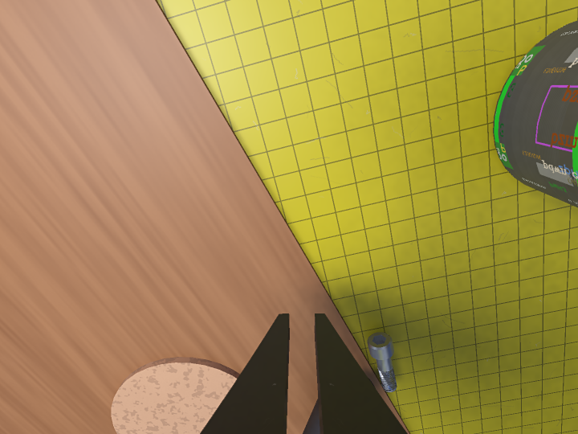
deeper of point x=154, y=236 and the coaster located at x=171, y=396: the coaster located at x=171, y=396
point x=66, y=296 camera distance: 170 millimeters
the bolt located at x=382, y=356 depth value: 170 millimeters
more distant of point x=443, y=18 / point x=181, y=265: point x=181, y=265
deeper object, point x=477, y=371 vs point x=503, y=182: point x=477, y=371
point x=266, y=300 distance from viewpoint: 170 millimeters
